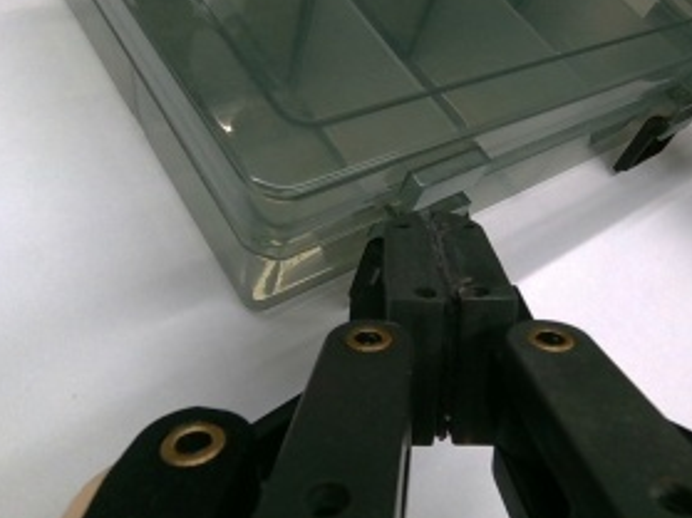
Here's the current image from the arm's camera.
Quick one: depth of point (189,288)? Approx. 13.0 cm.
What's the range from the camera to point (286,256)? Approx. 10.4 cm.
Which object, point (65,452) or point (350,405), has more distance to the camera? Point (65,452).
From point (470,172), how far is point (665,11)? Approx. 14.2 cm.
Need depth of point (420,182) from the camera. Approx. 10.3 cm.
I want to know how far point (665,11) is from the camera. Approx. 18.8 cm.
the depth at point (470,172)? Approx. 11.0 cm.
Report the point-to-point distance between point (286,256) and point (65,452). Approx. 5.6 cm.
